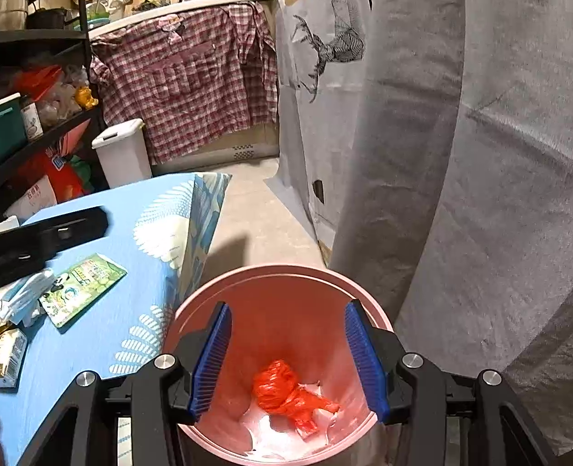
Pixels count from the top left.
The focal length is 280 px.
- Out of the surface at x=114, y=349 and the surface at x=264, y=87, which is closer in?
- the surface at x=114, y=349
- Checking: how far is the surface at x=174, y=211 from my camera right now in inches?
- about 16.5 in
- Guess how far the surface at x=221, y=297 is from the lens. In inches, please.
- about 13.7 in
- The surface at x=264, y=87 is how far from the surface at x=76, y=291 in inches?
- about 43.0 in
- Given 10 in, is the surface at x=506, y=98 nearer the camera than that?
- yes
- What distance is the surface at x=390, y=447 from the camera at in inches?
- about 13.6 in
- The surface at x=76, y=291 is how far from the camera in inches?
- about 10.6 in
